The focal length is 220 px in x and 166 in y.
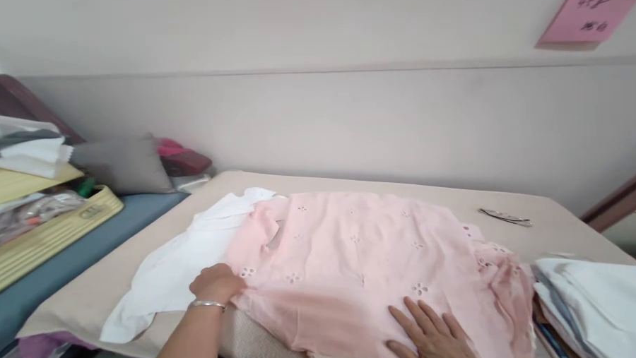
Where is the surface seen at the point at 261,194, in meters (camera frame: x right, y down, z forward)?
(-0.205, 0.076, 0.789)

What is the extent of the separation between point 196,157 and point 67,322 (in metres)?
0.78

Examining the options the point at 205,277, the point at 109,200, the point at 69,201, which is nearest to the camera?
the point at 205,277

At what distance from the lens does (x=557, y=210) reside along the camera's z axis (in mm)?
830

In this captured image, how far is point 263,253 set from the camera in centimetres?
52.4

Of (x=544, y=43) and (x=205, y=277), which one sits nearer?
(x=205, y=277)

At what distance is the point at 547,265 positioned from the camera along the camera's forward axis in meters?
0.47

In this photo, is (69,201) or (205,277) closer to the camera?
(205,277)

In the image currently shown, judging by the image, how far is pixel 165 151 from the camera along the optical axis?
0.91m

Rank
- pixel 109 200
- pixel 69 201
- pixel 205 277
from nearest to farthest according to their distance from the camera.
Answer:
pixel 205 277 → pixel 69 201 → pixel 109 200

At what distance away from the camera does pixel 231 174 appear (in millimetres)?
957

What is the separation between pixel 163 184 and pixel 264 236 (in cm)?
53.6

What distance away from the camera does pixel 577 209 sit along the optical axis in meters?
0.92

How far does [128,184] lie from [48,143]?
272 mm

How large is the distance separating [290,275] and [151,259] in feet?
1.13

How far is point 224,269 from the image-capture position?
1.281 feet

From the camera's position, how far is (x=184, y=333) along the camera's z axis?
0.830 ft

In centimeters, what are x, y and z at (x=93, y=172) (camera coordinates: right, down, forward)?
(-80.6, -3.1, 73.1)

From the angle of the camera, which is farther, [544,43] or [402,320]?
[544,43]

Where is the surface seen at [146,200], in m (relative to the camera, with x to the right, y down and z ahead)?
(-0.649, 0.108, 0.773)

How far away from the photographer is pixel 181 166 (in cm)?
91.9

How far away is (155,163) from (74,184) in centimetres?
27.5

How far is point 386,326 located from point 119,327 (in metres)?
0.49
